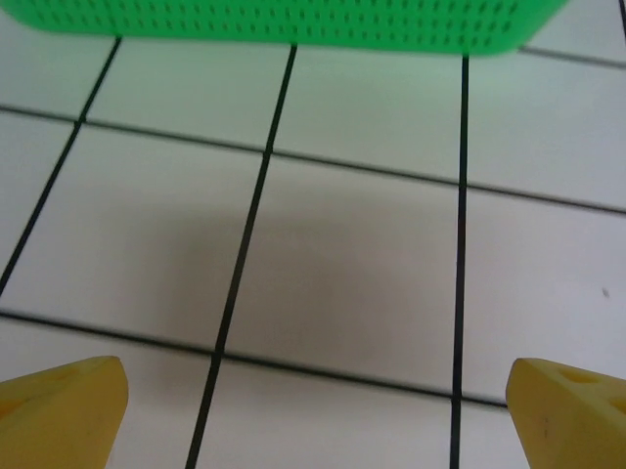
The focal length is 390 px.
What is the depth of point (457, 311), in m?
0.170
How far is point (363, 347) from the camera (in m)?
0.163
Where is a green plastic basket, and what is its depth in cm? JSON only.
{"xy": [275, 25], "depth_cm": 20.4}
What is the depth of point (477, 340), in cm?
16.5
